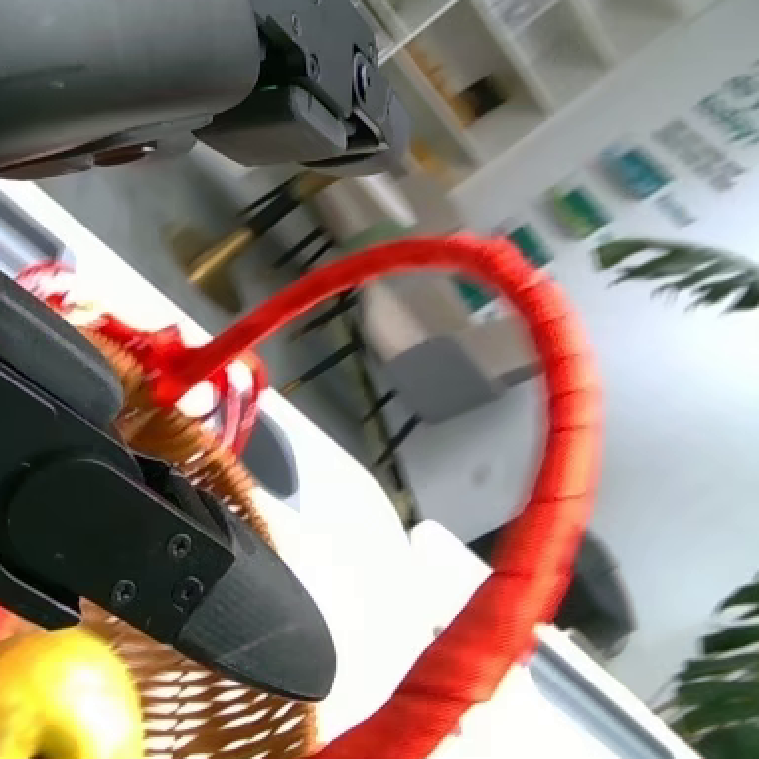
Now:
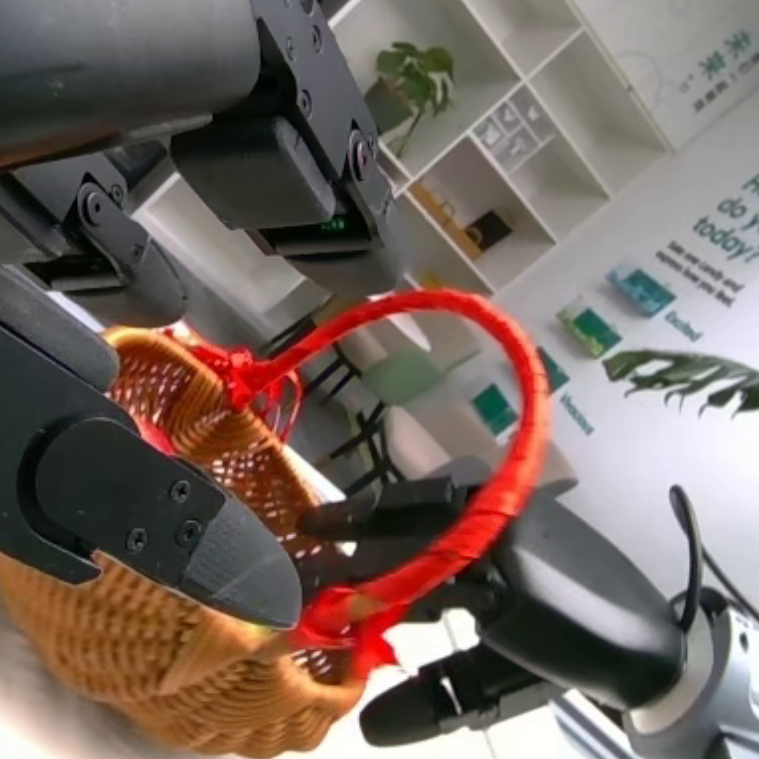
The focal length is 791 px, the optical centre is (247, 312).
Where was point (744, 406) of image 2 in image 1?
[739, 304]
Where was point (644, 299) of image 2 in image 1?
[639, 179]
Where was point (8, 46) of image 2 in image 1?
on the gripper
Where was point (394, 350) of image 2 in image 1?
[375, 222]
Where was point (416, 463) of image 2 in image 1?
[391, 341]
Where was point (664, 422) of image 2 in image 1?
[646, 308]
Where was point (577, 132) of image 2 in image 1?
out of view
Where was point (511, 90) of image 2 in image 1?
out of view
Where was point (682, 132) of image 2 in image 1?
out of view
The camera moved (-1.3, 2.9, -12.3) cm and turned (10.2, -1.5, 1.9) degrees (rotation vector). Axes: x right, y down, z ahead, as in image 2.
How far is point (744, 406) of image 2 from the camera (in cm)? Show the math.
Same point in image 1: (739, 304)
Lens distortion: small
Without the rotation = (739, 304) rotated by (-10.2, 1.5, -1.9) degrees = (776, 430)
Disparity in x = 776 - 744 = 32 px
Pixels from centre = 776 - 247 = 529 px
Depth = (focal length · move right - pixels from centre · move ahead) / disparity = (791 · (-1.3) - 529 · (-12.3)) / 32 = (-1028.3 - (-6506.7)) / 32 = 5478.4 / 32 = 171.2 cm
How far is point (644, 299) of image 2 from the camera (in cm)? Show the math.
Same point in image 1: (639, 179)
Lens distortion: small
Without the rotation = (639, 179) rotated by (-10.2, 1.5, -1.9) degrees = (657, 307)
Disparity in x = 657 - 644 = 13 px
Pixels from centre = 657 - 247 = 410 px
Depth = (focal length · move right - pixels from centre · move ahead) / disparity = (791 · (-1.3) - 410 · (-12.3)) / 13 = (-1028.3 - (-5043)) / 13 = 4014.7 / 13 = 308.8 cm
